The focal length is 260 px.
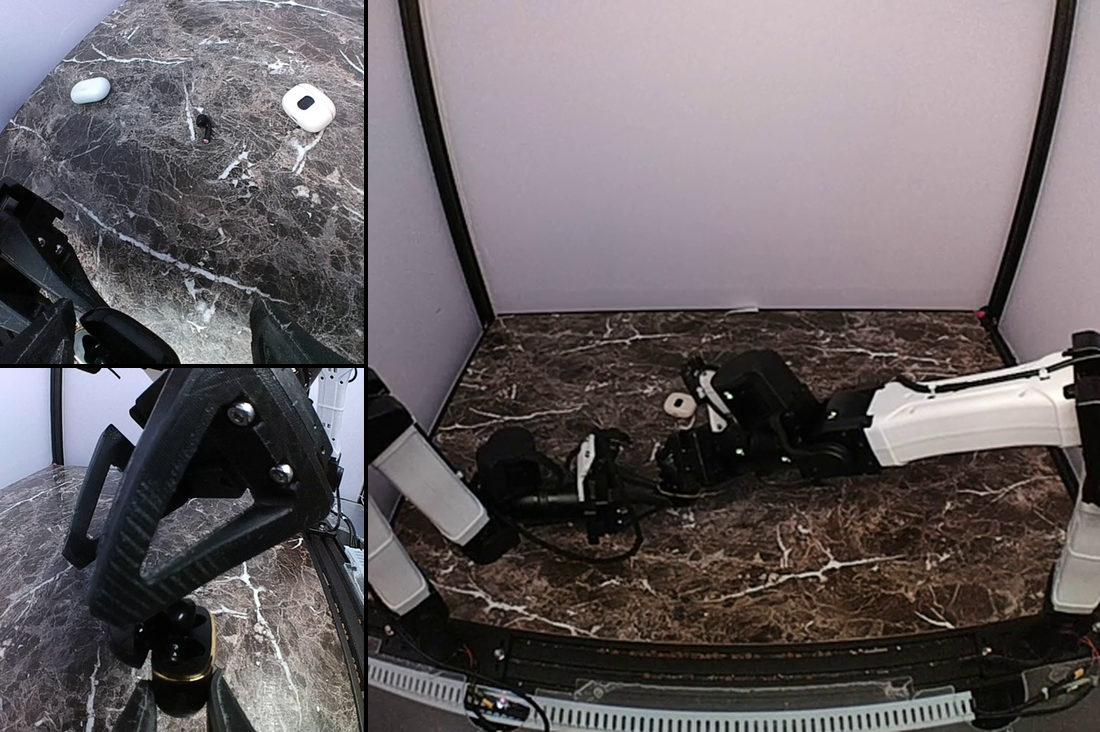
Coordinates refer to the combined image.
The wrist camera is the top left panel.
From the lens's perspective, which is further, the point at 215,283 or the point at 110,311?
the point at 215,283

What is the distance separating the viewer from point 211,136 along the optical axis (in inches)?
10.68

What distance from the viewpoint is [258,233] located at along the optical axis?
0.218 meters

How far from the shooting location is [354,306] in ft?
0.549

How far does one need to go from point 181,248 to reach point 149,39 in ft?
1.078

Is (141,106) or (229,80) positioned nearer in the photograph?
(229,80)

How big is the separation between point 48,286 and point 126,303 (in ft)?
0.417

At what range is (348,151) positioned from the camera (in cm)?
21.9

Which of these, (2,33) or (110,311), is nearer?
(110,311)

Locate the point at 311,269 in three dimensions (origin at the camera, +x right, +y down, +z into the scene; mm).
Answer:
(110, 72, 192)

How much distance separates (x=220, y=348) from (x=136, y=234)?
0.444 feet

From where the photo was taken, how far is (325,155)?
0.740 feet

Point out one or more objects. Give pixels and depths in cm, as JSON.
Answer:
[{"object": "white oval case", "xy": [91, 90], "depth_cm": 33.6}]

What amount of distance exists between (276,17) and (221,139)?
0.762 feet

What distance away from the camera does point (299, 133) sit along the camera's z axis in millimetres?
242

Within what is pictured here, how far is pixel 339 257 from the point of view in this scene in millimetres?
188

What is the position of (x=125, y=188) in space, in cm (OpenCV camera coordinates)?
(-6.1, 0.7, 27.7)

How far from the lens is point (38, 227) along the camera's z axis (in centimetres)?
14.9
